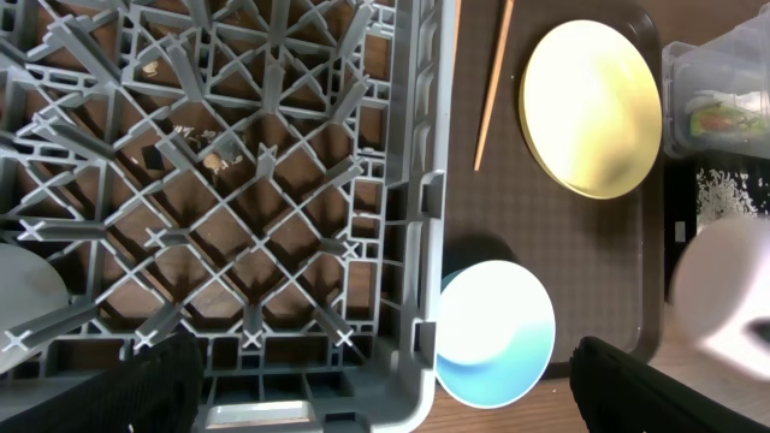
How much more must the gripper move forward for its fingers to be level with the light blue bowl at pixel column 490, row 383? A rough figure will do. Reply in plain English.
Ignoring sideways offset, the light blue bowl at pixel column 490, row 383 is ahead of the fingertips along the approach axis by 17 cm.
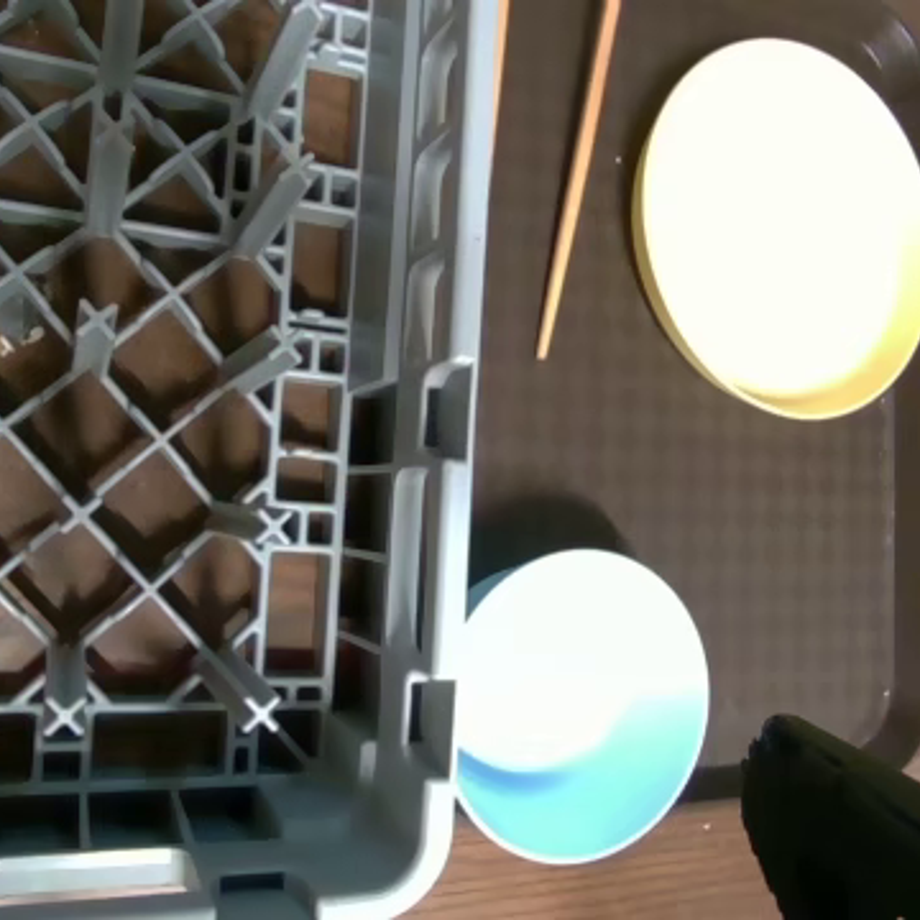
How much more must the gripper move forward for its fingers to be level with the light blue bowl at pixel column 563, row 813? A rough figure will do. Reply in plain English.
Ignoring sideways offset, the light blue bowl at pixel column 563, row 813 is ahead of the fingertips along the approach axis by 17 cm.
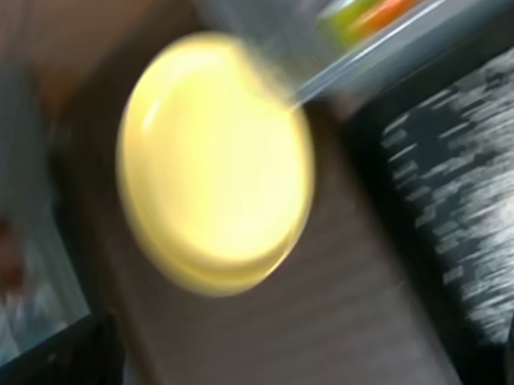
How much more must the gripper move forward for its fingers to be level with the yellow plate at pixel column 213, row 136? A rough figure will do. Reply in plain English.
Ignoring sideways offset, the yellow plate at pixel column 213, row 136 is ahead of the fingertips along the approach axis by 28 cm.
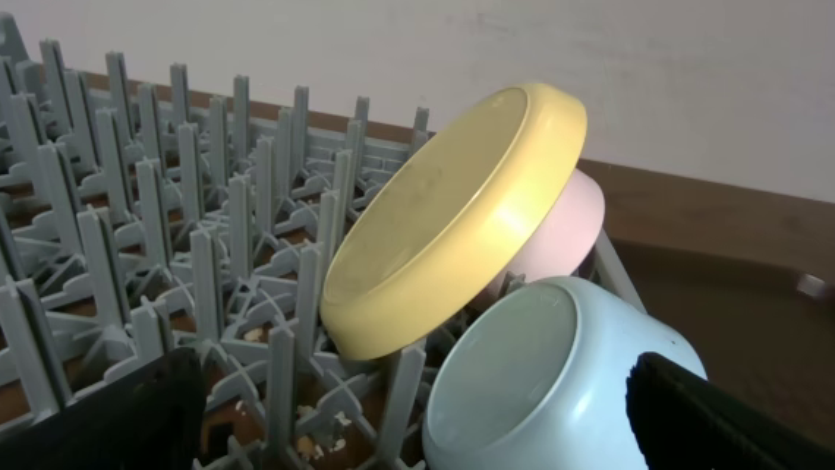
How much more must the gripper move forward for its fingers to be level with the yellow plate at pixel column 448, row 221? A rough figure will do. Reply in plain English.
Ignoring sideways offset, the yellow plate at pixel column 448, row 221 is ahead of the fingertips along the approach axis by 10 cm.
